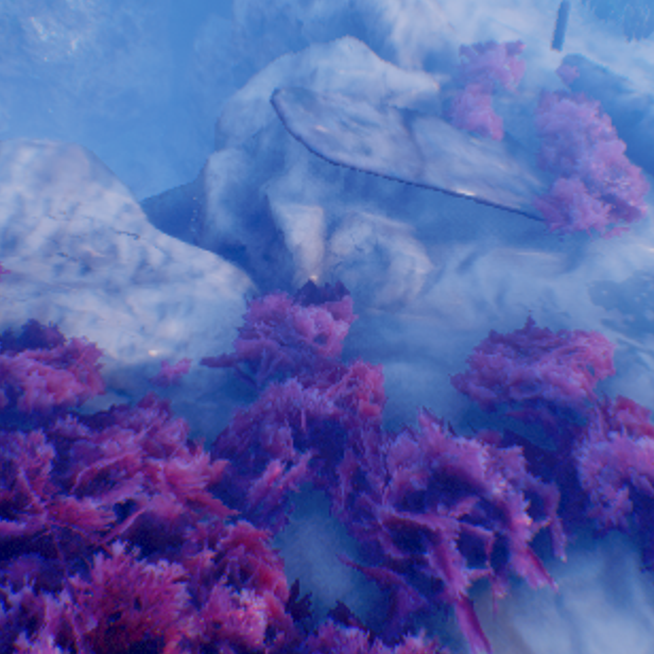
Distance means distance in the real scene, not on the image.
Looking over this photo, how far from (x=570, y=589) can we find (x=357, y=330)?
3638 millimetres

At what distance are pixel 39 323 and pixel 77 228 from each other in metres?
2.23

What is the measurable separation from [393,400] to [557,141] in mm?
5291

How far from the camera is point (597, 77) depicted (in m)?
11.4

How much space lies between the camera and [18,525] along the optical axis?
13.5ft

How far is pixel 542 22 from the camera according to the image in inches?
517

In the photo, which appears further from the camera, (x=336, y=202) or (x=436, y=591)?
(x=336, y=202)

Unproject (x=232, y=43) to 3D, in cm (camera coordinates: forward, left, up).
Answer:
(1325, 192, 582)

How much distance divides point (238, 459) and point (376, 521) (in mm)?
1354

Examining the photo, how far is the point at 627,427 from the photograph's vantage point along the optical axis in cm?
592

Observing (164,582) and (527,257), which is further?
(527,257)

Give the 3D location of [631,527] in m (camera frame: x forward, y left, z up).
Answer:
(5.45, -2.36, -1.51)

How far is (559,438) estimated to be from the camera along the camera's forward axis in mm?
5995

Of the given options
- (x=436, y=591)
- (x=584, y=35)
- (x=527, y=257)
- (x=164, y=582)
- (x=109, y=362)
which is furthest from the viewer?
(x=584, y=35)

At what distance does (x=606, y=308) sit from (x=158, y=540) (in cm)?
550

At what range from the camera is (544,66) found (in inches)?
464

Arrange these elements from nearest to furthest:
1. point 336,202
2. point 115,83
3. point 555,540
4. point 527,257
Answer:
point 555,540, point 527,257, point 336,202, point 115,83

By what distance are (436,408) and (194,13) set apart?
11928mm

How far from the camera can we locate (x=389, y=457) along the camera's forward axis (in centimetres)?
555

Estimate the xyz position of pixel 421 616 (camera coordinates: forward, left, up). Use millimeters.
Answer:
(4927, -653, -1941)

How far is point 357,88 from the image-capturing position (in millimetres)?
10214

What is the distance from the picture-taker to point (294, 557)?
5286 millimetres

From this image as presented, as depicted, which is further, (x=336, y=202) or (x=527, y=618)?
(x=336, y=202)
